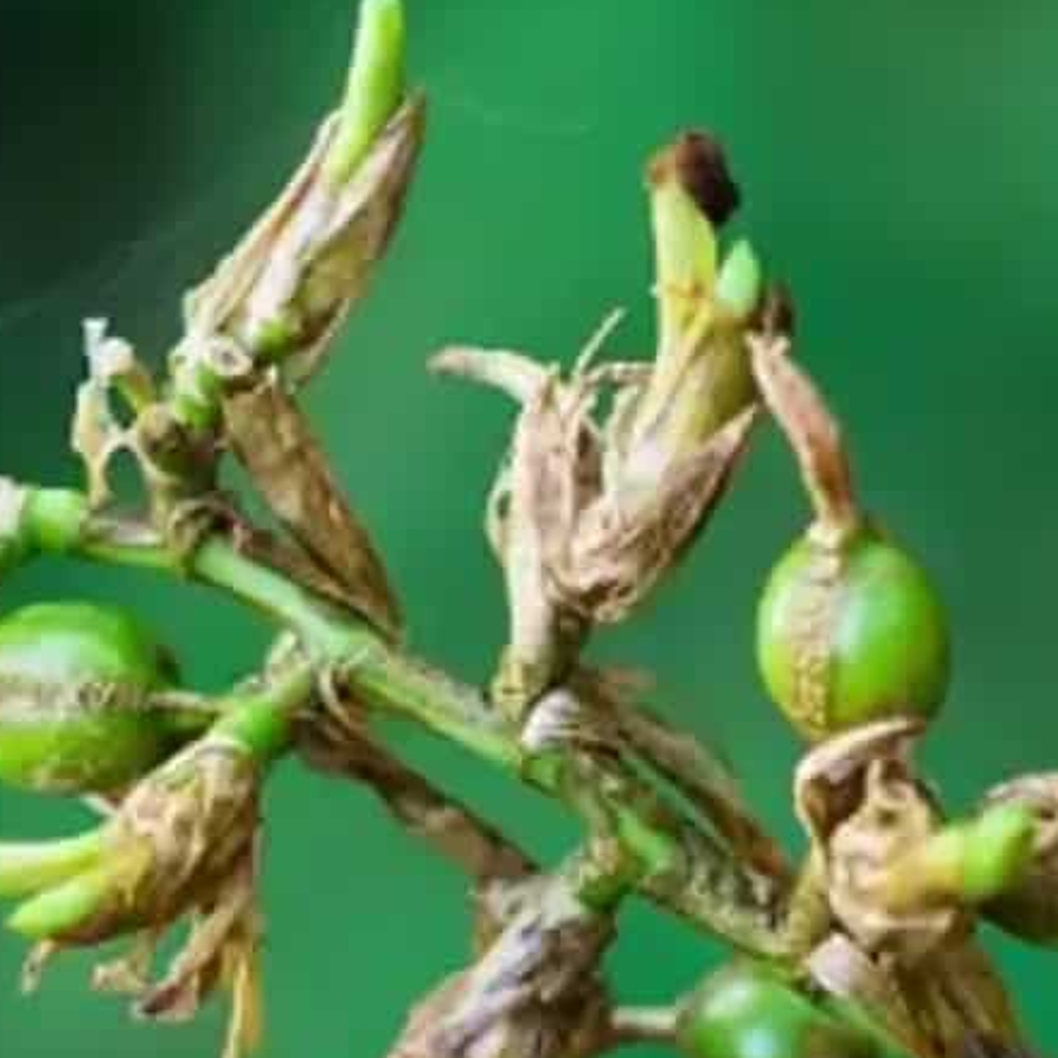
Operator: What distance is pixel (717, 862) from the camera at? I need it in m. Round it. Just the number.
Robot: 0.24
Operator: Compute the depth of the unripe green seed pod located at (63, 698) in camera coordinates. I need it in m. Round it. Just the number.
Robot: 0.24
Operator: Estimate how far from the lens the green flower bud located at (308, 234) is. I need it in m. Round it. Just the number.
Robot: 0.24
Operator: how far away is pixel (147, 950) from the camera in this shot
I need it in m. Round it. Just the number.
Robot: 0.24
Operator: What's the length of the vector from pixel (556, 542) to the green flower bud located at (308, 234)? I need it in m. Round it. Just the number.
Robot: 0.02
